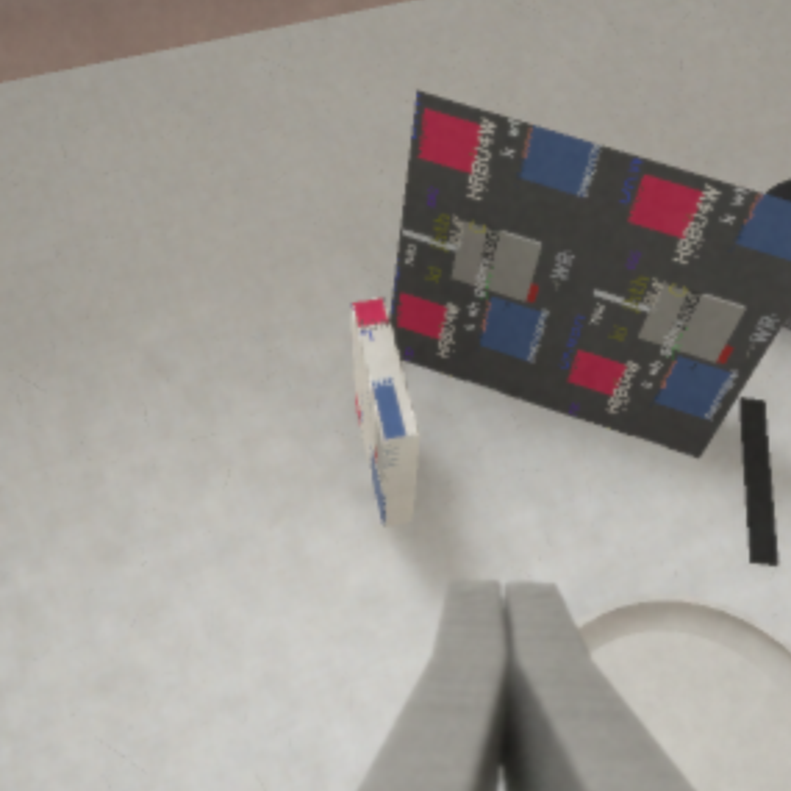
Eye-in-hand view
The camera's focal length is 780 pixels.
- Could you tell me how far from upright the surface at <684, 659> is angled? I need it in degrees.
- Approx. 90 deg.
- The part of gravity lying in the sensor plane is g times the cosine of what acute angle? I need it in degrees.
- Approx. 59 deg.
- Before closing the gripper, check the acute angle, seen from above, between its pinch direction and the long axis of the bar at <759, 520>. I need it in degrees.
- Approx. 85 deg.
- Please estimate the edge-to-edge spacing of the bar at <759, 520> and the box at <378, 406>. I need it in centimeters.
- Approx. 15 centimeters.
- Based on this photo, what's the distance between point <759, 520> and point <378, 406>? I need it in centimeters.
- Approx. 19 centimeters.
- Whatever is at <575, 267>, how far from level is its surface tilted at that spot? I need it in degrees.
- Approx. 77 deg.
